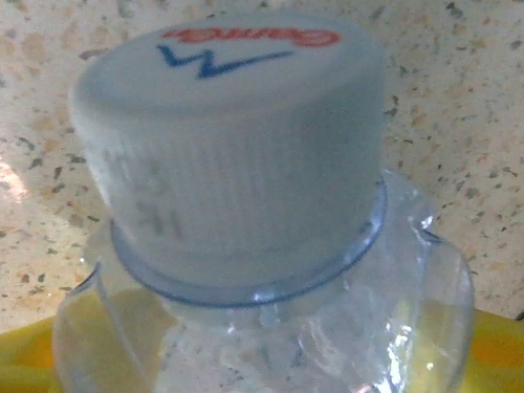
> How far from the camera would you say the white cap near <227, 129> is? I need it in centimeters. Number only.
6.1
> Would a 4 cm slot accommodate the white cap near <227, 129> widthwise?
no
